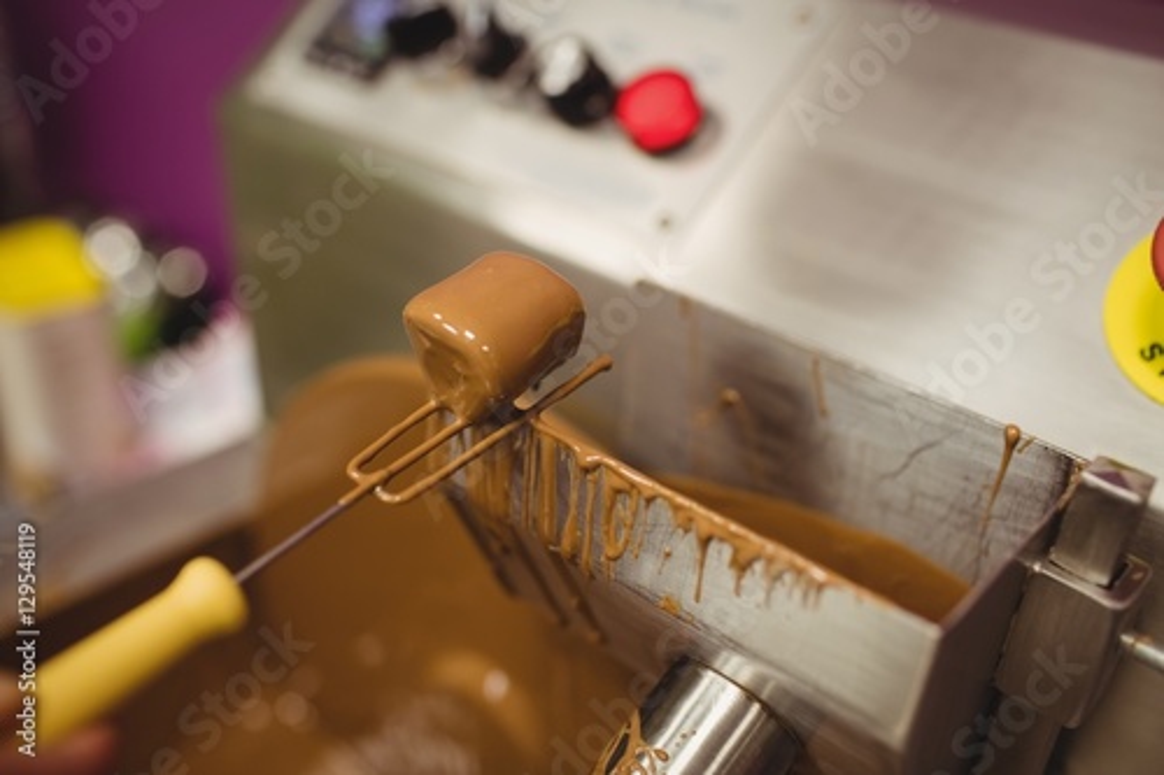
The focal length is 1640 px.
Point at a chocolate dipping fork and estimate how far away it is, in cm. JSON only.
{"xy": [466, 380], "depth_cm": 42.8}
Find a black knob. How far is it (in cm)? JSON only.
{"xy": [573, 82], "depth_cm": 58.2}
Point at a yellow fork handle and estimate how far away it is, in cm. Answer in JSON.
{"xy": [138, 648], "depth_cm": 38.9}
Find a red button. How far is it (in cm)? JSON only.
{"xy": [659, 110], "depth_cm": 56.5}
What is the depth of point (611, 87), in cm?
58.8
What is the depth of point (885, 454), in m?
0.498
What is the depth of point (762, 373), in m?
0.519
